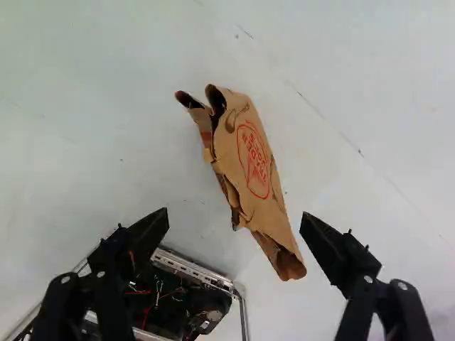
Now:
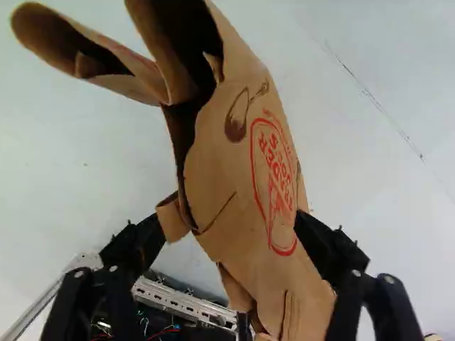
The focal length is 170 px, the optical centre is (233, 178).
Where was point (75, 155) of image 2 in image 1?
[114, 152]
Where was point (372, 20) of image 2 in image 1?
[314, 64]
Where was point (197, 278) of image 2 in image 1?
[201, 252]
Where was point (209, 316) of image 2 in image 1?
[210, 280]
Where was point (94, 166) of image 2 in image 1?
[128, 160]
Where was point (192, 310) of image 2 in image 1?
[197, 274]
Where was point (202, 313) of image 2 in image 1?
[205, 277]
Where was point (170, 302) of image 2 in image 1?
[181, 267]
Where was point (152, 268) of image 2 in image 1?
[163, 244]
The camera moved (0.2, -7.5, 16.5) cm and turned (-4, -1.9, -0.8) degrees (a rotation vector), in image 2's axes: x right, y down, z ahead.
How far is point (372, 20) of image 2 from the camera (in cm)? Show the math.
Same point in image 1: (314, 64)
Lens distortion: too large to triangulate
Depth by eye ~ 29.5 cm
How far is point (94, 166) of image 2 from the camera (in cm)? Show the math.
Same point in image 1: (128, 160)
Lens distortion: small
Corrected for the turn = (128, 160) rotated by (4, 1.9, 0.8) degrees = (135, 147)
Parallax in x = 135 - 94 = 41 px
Pixels from centre = 135 - 233 = -98 px
Depth = (focal length * move right - pixels from centre * move ahead) / parallax = (170 * 0.2 - (-98) * 16.5) / 41 = (34 - (-1617)) / 41 = 1651 / 41 = 40.3 cm
